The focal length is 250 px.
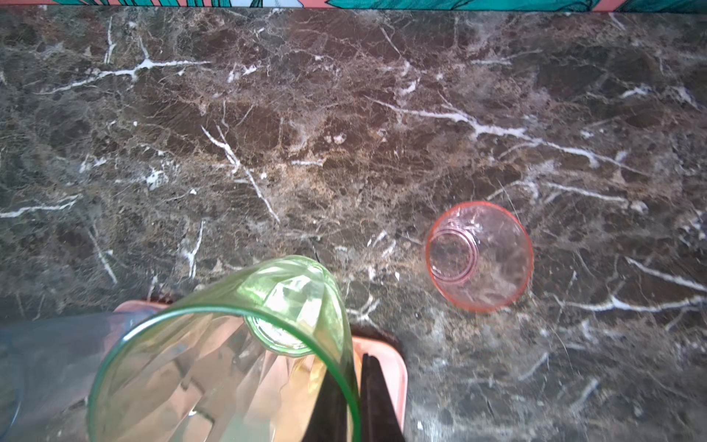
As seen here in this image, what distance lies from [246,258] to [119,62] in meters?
0.34

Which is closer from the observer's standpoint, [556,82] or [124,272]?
[556,82]

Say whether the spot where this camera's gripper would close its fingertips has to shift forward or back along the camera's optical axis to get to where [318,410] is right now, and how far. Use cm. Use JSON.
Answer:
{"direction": "back", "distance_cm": 2.8}

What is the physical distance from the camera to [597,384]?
0.869ft

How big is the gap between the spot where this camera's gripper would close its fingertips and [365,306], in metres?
0.21

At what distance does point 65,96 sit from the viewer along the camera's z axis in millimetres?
374

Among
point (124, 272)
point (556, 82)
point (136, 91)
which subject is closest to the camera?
point (556, 82)

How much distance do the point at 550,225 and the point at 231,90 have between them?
435mm

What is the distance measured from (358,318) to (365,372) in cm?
22.6

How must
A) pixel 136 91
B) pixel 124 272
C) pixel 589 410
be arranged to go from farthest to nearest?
pixel 136 91, pixel 124 272, pixel 589 410

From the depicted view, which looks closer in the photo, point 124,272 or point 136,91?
point 124,272

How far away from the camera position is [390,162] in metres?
0.31

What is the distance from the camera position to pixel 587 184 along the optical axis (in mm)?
283

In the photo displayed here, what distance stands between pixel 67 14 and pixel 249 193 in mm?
410

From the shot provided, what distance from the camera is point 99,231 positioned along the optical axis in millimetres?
349

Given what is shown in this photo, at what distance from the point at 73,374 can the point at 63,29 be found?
0.49 metres

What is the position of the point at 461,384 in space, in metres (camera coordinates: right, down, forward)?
(0.125, 0.164, 0.280)

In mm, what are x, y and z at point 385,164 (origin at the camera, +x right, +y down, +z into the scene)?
(44, -75, 312)

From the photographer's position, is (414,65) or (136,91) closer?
(414,65)

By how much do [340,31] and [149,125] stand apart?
11.61 inches

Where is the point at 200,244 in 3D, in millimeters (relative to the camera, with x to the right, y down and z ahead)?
(-199, 19, 330)

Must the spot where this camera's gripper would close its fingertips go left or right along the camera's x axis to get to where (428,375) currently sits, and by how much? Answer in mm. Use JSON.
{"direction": "right", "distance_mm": 91}

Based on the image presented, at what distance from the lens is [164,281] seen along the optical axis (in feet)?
1.09

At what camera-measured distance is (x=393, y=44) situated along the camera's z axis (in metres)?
0.32

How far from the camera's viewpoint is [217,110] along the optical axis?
0.34 m

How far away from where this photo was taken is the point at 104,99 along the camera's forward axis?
366 mm

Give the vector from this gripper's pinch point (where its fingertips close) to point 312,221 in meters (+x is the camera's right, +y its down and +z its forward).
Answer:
(-0.047, -0.059, 0.221)
